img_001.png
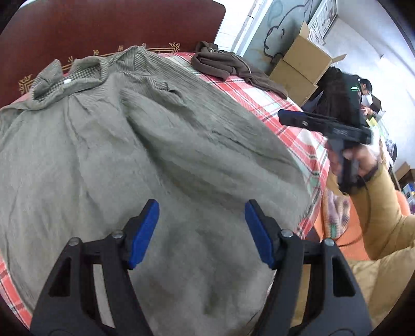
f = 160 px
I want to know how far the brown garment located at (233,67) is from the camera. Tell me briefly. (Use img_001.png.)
436 mm or so.
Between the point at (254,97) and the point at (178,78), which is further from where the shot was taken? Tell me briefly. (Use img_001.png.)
The point at (254,97).
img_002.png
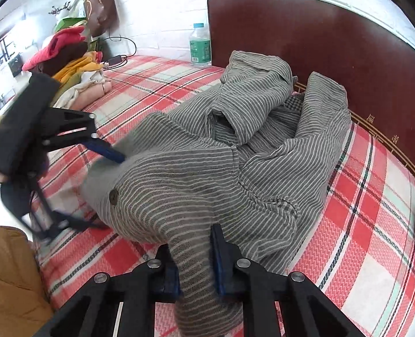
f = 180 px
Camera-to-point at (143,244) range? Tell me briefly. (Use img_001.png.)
The point at (143,244) sits about 79 mm away.
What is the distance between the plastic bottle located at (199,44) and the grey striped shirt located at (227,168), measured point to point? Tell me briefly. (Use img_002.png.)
My estimate is 464 mm.
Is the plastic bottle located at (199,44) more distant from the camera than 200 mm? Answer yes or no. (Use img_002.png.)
Yes
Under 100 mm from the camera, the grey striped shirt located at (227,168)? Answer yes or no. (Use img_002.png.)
No
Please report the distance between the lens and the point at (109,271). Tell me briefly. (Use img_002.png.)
Looks like 138 mm.
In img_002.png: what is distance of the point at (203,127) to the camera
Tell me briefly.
Its depth is about 186 mm.
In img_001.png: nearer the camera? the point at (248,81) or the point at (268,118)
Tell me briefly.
the point at (268,118)
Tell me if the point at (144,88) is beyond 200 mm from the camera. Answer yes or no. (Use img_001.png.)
Yes
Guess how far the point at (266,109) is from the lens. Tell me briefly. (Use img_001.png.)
Maybe 414 mm.
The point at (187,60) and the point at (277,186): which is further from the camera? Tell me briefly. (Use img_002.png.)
The point at (187,60), I'd say.
